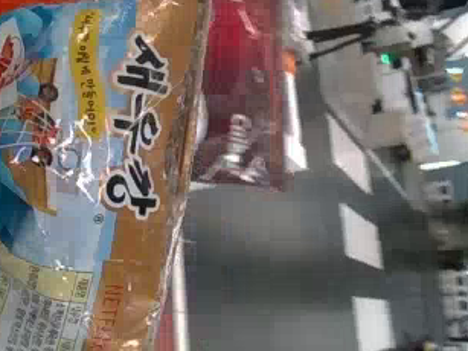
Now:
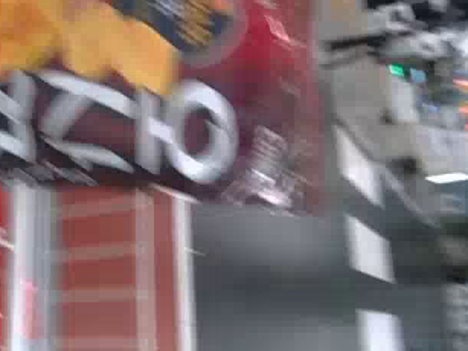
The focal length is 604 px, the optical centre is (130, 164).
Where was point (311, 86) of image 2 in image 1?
[278, 73]
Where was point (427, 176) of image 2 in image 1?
[418, 163]
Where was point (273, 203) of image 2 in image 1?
[244, 182]
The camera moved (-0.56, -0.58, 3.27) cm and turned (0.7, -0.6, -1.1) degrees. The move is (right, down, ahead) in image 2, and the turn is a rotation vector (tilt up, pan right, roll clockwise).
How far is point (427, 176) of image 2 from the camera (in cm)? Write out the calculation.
In image 1: (418, 163)
Lens distortion: small
Without the rotation = (418, 163) rotated by (-0.7, 0.6, 1.1) degrees = (426, 176)
Shift in x = 426 - 427 = -1 px, too small to triangulate
Depth: about 665.4 cm
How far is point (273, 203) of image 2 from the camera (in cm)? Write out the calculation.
In image 1: (244, 182)
Lens distortion: small
Without the rotation = (244, 182) rotated by (-0.7, 0.6, 1.1) degrees = (250, 192)
Shift in x = 250 - 273 = -23 px
Pixels from centre = 250 - 130 = 120 px
Depth = (focal length * move right - pixels from centre * move ahead) / shift = (604 * (-0.56) - 120 * 3.27) / (-23) = (-338.24 - 392.4) / (-23) = -730.64 / (-23) = 31.8 cm
